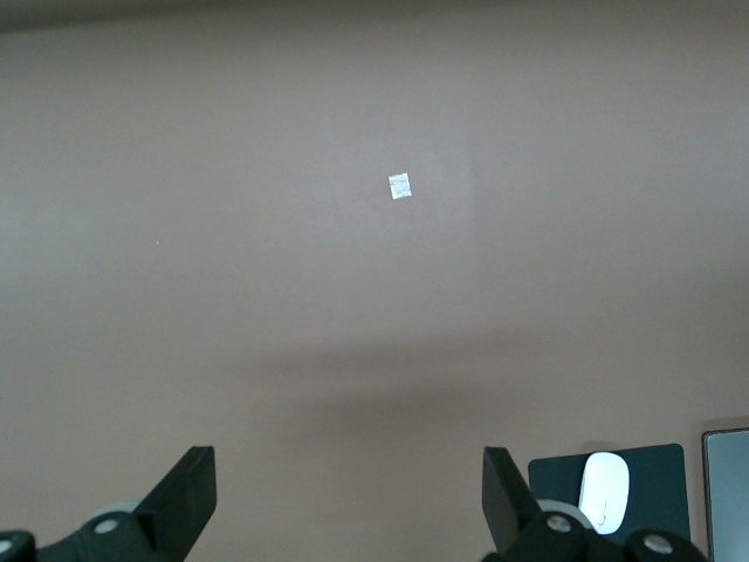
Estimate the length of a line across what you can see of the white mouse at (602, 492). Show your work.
Real size ≈ 6.3 cm
Edges: (580, 489), (628, 497)
Size in pixels = √((628 - 580)² + (497 - 489)²) = 49 px
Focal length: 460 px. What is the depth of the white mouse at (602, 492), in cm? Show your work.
Depth = focal length · real size / size in pixels = 460 · 6.3 / 49 = 59.1 cm
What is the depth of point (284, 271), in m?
0.59
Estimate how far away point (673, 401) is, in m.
0.59
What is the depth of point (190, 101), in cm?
57.8
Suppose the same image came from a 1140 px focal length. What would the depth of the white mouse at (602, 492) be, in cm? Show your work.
Depth = focal length · real size / size in pixels = 1140 · 6.3 / 49 = 146.6 cm
